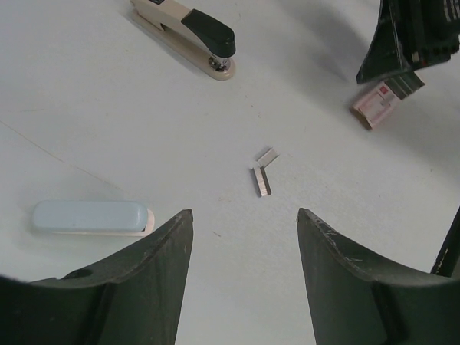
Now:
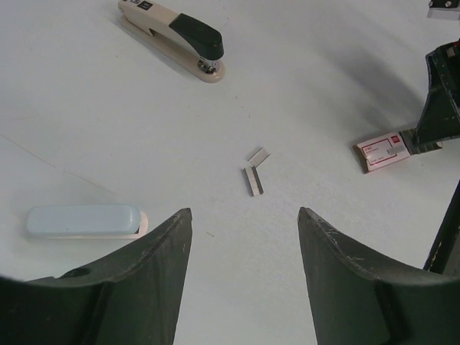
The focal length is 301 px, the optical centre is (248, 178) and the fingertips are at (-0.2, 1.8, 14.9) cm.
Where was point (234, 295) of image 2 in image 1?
[239, 296]
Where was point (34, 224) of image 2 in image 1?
[40, 218]
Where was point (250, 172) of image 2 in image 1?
[258, 173]
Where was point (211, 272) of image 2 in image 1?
[216, 272]
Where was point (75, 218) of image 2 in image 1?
[82, 214]
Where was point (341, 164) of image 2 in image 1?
[350, 167]
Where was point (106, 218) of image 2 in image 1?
[114, 215]
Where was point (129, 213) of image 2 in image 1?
[137, 211]
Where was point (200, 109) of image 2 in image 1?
[210, 107]
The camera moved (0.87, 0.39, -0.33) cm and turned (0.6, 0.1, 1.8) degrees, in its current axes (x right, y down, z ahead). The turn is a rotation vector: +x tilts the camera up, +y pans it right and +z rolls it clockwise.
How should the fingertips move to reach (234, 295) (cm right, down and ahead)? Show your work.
Same point in image 1: (239, 296)
Lens distortion: small
With the camera's turn undone = (239, 296) rotated by (-0.6, -0.1, -1.8) degrees = (242, 300)
Disparity in x = 242 - 234 = 8 px, too small to triangulate
Depth ≈ 31.6 cm
Right of the camera = (x - centre x) × depth / focal length = (234 - 248) × 31.6 / 301 = -1.5 cm
Down from the camera = (y - centre y) × depth / focal length = (295 - 178) × 31.6 / 301 = 12.3 cm
From the fingertips = (right, down, depth) - fingertips = (-1.5, 12.3, 31.6) - (-0.2, 1.8, 14.9) = (-1.3, 10.5, 16.7) cm
Between the fingers? no
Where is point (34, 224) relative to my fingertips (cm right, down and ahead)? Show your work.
Same point in image 1: (40, 218)
Lens distortion: small
With the camera's turn undone = (40, 218) rotated by (-0.6, -0.1, -1.8) degrees = (40, 228)
Disparity in x = 40 - 34 = 6 px, too small to triangulate
Depth ≈ 28.6 cm
Right of the camera ≈ -20.6 cm
Down from the camera ≈ 4.4 cm
From the fingertips = (right, down, depth) - fingertips = (-20.6, 4.4, 28.6) - (-0.2, 1.8, 14.9) = (-20.4, 2.6, 13.7) cm
Between the fingers? no
